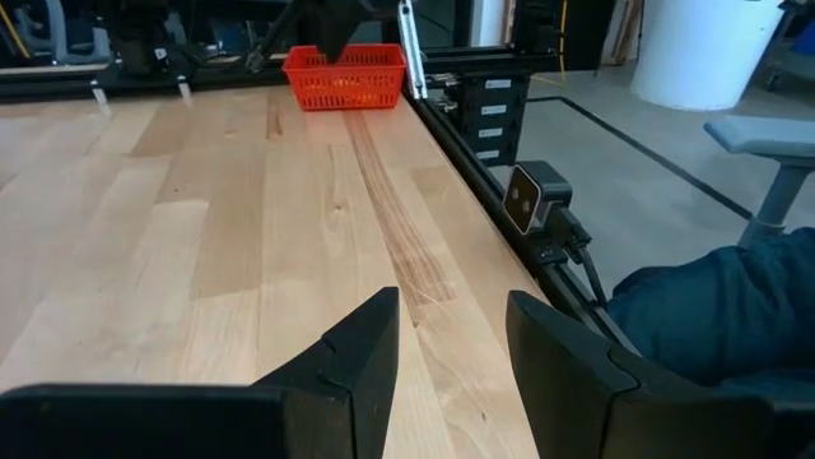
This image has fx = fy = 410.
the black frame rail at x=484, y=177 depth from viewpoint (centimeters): 40.1
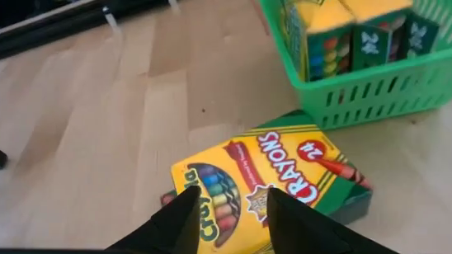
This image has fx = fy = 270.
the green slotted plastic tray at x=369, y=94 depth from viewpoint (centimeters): 16.8
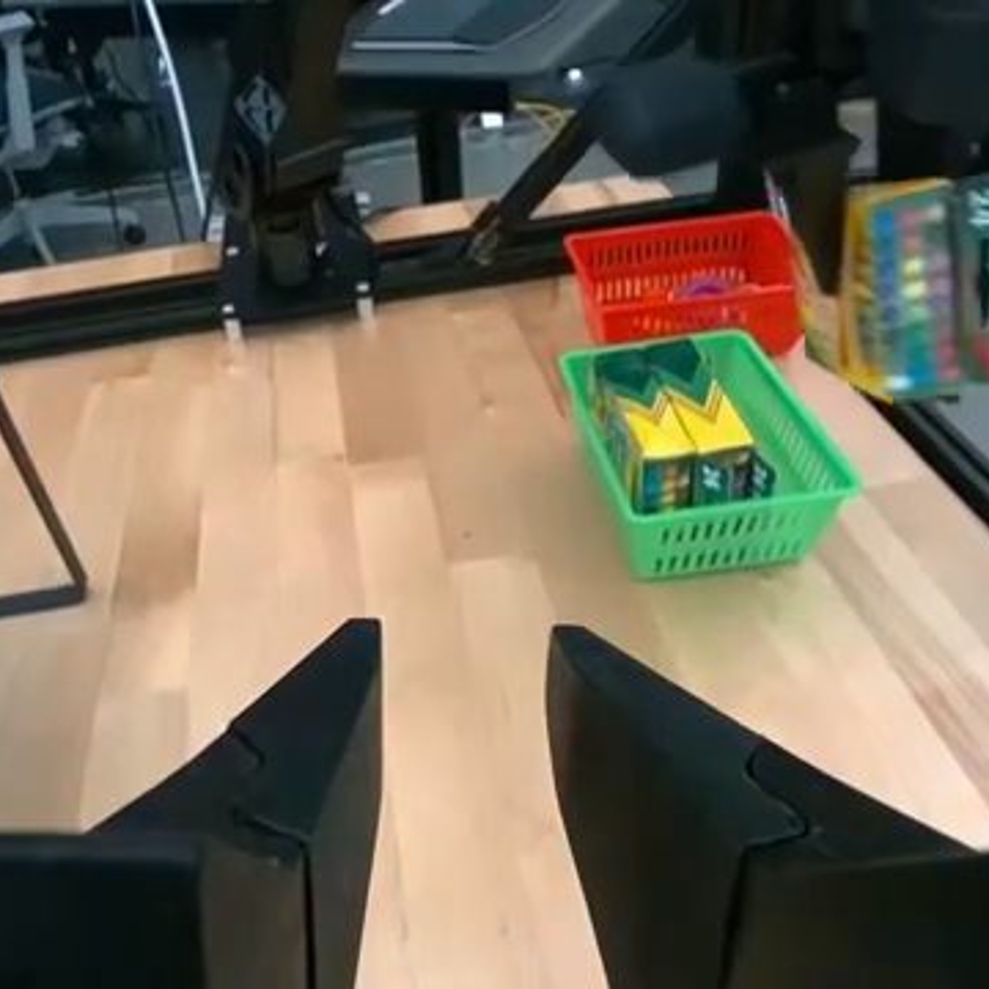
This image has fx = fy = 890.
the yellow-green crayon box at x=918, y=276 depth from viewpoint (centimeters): 31.3
